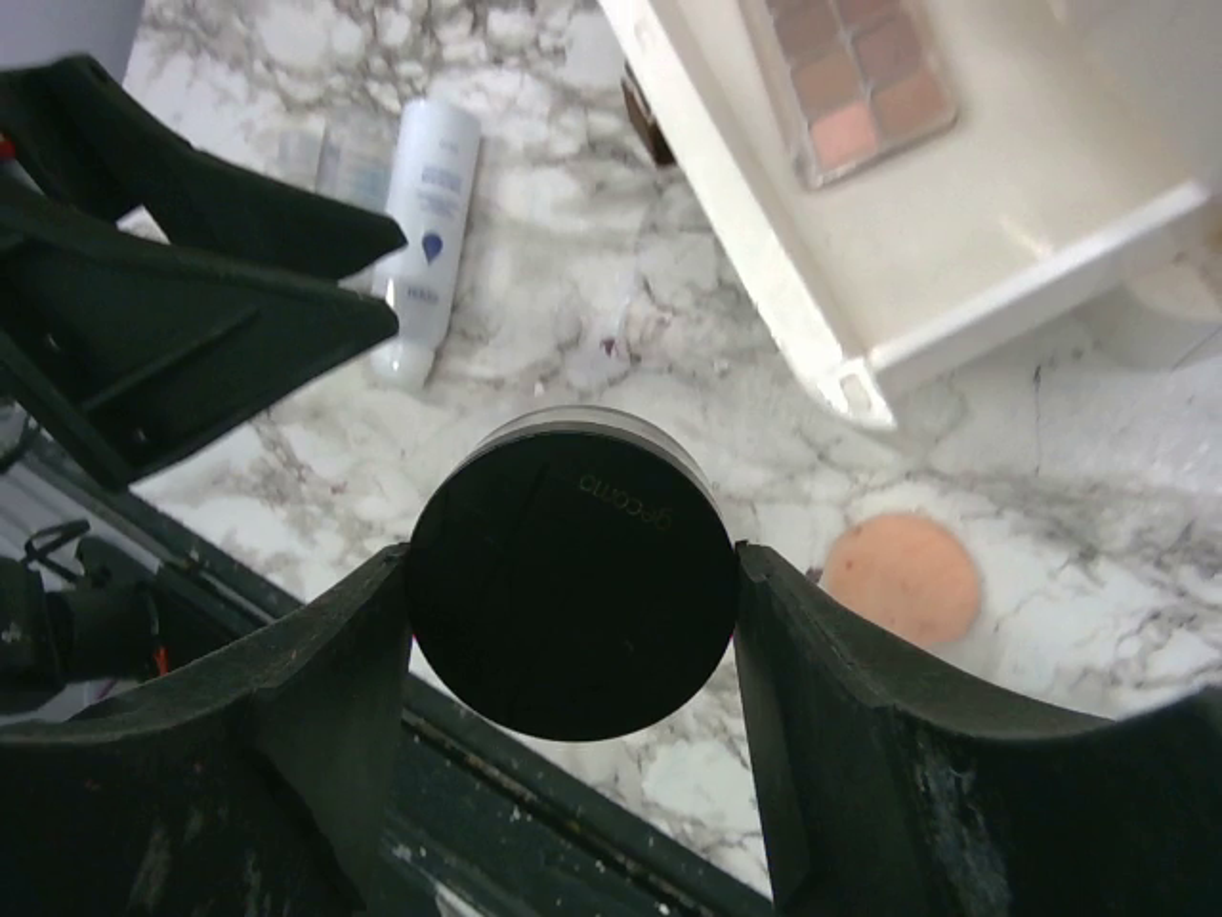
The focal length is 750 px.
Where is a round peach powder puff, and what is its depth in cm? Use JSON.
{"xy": [898, 568], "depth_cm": 30.2}
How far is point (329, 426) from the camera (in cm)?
47.1
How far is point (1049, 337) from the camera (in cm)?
29.6
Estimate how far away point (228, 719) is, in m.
0.070
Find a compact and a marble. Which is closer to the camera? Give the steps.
Compact: pixel (575, 564), depth ≈ 13.5 cm
Marble: pixel (1072, 467), depth ≈ 28.9 cm
Comparison: 13.5 < 28.9
Answer: compact
